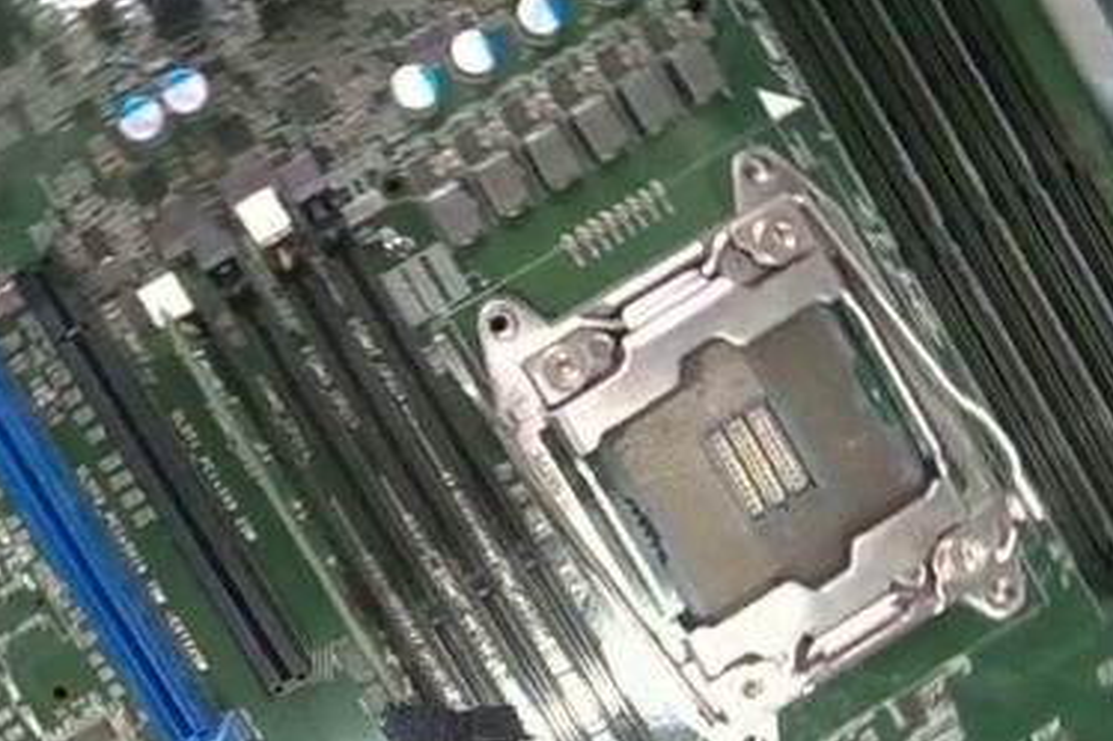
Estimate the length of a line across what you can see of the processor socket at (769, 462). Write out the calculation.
Actual span ≈ 8.4 cm
Opposite edges: (648, 271), (886, 645)
Span in the image = √((886 - 648)² + (645 - 271)²) = 443 px
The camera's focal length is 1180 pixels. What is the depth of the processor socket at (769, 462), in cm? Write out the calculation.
Depth = focal length × actual span / span in the image = 1180 × 8.4 / 443 = 22.4 cm
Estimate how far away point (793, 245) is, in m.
0.216
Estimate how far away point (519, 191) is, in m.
0.214
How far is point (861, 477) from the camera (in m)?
0.222
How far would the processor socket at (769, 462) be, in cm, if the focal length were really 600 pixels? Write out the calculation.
Depth = focal length × actual span / span in the image = 600 × 8.4 / 443 = 11.4 cm
